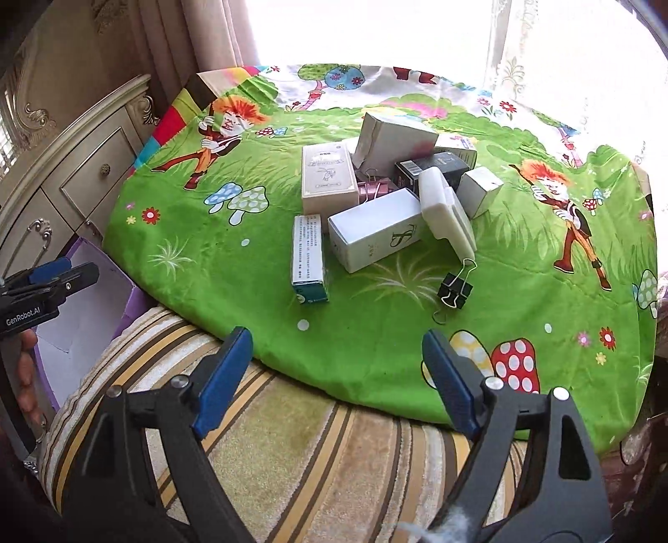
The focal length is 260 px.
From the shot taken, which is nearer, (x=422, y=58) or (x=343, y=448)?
(x=343, y=448)

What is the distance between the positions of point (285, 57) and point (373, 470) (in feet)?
2.730

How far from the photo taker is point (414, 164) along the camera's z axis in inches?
10.21

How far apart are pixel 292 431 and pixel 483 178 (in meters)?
0.287

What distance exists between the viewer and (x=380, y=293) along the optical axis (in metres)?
0.218

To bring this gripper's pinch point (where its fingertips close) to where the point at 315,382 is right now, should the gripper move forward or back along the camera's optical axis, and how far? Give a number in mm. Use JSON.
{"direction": "forward", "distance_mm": 46}

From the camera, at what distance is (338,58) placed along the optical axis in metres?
0.519

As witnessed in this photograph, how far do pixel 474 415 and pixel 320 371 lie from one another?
13.5 cm

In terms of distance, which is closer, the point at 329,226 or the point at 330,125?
the point at 329,226

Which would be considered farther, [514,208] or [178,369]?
[514,208]

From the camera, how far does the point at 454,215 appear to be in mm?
193

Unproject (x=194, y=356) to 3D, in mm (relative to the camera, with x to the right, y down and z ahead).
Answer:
(-115, 78, 172)

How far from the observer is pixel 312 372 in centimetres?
17.8

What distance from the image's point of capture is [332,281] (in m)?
0.229

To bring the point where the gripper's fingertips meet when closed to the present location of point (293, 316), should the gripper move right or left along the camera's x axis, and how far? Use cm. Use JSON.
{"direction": "left", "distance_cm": 3.8}

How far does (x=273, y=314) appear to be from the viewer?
212 mm

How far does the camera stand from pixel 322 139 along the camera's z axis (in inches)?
15.05

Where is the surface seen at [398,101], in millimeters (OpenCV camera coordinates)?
(132, -347, 478)

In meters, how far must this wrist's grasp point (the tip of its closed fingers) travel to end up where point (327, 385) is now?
0.071

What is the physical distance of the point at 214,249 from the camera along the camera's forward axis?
259mm

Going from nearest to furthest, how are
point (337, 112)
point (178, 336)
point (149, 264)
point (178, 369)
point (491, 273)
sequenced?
point (178, 369) → point (178, 336) → point (491, 273) → point (149, 264) → point (337, 112)

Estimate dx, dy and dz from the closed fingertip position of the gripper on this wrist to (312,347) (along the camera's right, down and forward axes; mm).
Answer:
(-21, 32, 63)

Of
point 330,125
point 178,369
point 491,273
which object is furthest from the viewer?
point 330,125

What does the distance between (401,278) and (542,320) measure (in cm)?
15.0

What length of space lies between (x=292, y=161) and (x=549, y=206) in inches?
15.05

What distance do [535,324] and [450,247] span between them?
4.65 inches

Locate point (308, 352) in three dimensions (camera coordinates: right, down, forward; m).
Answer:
(-0.023, 0.072, 0.189)
